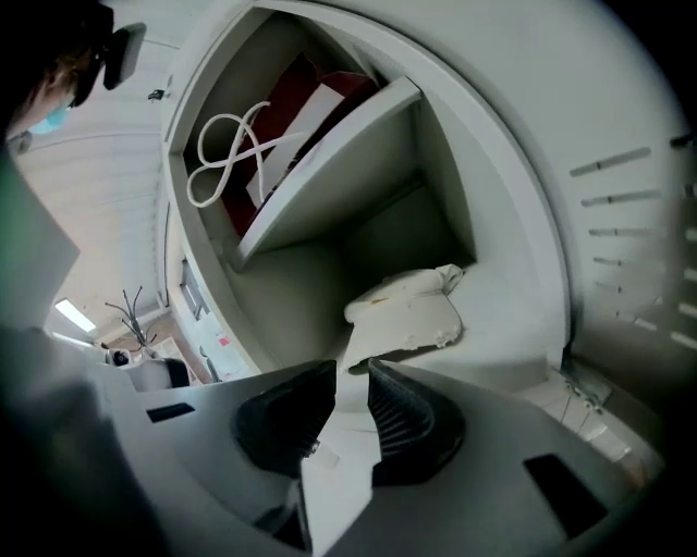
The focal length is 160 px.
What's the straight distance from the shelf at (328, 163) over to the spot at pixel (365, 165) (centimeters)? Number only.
6.2
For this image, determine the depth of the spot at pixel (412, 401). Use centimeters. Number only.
6.1
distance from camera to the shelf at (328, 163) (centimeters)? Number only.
11.7
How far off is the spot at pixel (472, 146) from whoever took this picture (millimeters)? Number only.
84
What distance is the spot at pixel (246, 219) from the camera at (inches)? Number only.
8.9
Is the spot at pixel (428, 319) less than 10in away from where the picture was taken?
Yep.
